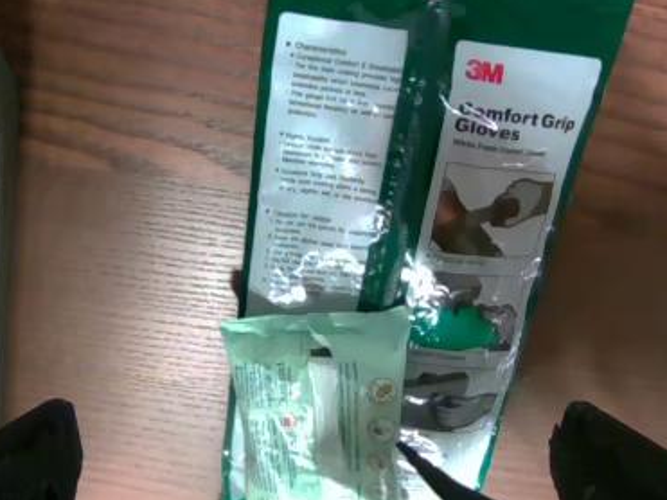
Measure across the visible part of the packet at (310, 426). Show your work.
Physical size ≈ 7.2 cm
Edges: (242, 431), (399, 421)
Size in the image = √((399 - 242)² + (431 - 421)²) = 157 px
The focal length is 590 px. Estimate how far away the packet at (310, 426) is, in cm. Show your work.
Depth = focal length · physical size / size in the image = 590 · 7.2 / 157 = 27.1 cm
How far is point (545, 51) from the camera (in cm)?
23.0
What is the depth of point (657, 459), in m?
0.072
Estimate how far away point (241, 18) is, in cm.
23.1
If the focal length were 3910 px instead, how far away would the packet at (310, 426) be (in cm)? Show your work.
Depth = focal length · physical size / size in the image = 3910 · 7.2 / 157 = 179.3 cm
